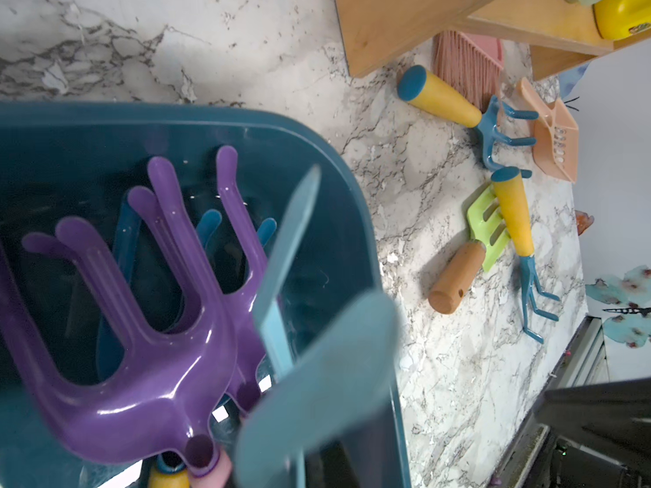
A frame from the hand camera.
Give the along-axis distance from the fingertip plane to the yellow handle @ (x=507, y=182). Use centimeters.
23.0
What planar nudge makes the fingers point straight at the yellow handle @ (x=507, y=182)? Use centimeters.
right 22.1; up 0.1
